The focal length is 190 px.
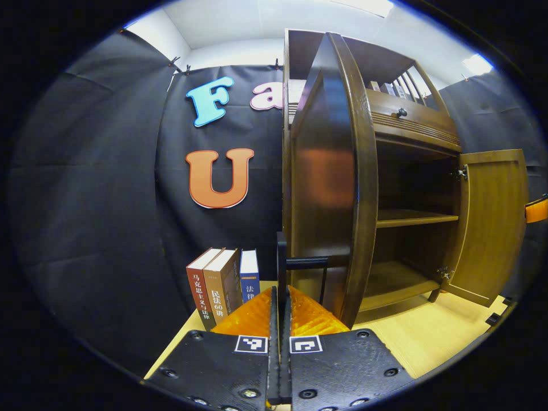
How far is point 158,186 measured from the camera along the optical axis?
27.56 inches

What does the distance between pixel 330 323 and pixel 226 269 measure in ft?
1.072

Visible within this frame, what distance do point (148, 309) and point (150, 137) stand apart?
829mm

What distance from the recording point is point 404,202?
65.8 cm

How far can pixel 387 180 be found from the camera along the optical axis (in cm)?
66.3

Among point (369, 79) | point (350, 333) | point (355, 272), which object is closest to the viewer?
point (350, 333)

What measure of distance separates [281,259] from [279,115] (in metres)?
0.833

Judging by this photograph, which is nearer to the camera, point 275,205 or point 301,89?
point 301,89

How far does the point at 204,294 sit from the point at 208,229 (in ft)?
1.540

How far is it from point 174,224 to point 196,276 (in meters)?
0.515

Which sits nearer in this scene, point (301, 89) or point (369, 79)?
point (301, 89)

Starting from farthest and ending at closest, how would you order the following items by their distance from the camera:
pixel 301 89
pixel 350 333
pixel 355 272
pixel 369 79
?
pixel 369 79 > pixel 301 89 > pixel 355 272 > pixel 350 333

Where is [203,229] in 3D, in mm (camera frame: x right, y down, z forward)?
(-316, 119, 767)

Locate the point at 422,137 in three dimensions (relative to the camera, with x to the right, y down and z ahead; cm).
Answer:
(36.6, -19.7, 31.3)

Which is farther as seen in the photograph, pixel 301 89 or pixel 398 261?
pixel 398 261

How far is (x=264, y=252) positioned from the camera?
796mm

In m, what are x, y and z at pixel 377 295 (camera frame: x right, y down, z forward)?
(0.323, 0.327, 0.445)

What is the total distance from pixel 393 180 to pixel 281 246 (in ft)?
2.535

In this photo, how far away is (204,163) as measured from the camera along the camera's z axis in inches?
29.20

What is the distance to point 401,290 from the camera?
0.439 metres

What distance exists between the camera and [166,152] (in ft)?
2.241

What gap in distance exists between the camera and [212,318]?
1.130 ft

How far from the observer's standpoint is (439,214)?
1.324 feet
